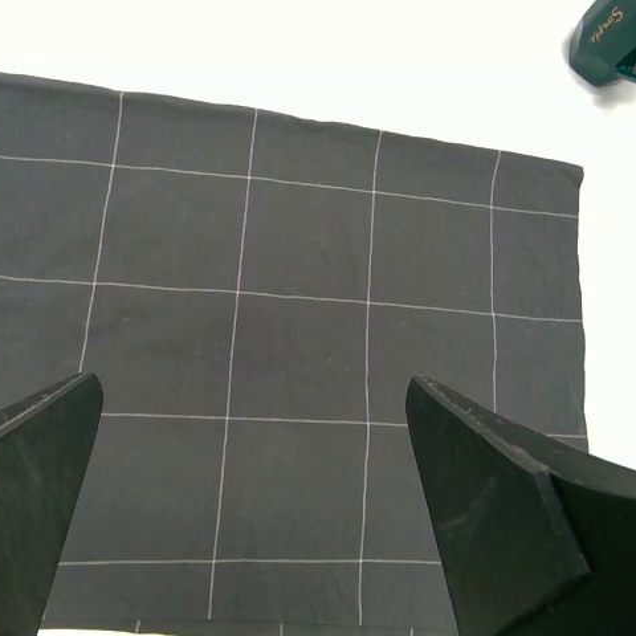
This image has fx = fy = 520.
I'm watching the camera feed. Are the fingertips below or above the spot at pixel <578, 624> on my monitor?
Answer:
The fingertips appear above the spot at pixel <578, 624> in the image.
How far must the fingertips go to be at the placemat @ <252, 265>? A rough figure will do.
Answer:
I estimate 9 inches.
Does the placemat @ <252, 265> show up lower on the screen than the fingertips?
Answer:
No.
